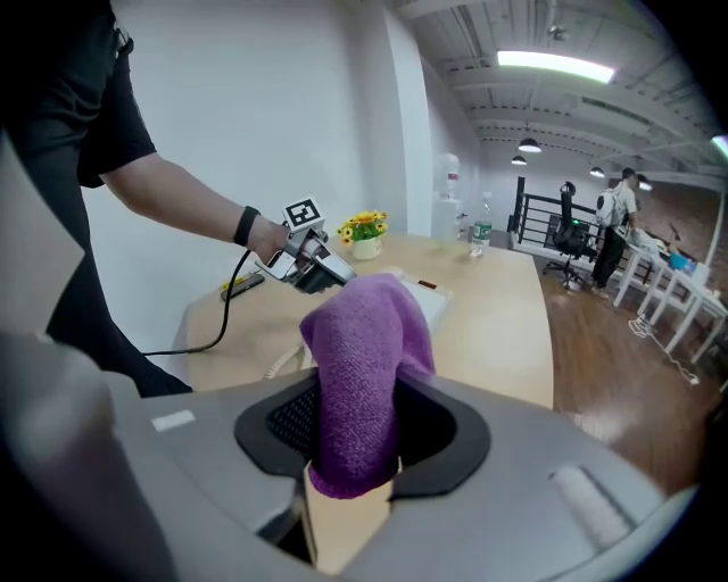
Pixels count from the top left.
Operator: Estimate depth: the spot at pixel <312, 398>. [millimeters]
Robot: It's 79 mm away.
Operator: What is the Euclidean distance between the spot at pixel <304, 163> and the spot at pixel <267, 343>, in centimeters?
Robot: Approximately 86.0 cm.
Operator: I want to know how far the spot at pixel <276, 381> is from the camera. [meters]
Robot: 0.076 m from the camera.
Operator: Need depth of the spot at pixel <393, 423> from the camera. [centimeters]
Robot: The spot at pixel <393, 423> sits about 7.7 cm away.
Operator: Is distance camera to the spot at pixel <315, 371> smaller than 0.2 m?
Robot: yep
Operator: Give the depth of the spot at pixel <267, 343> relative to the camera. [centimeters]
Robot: The camera is 33.5 cm from the spot at pixel <267, 343>.
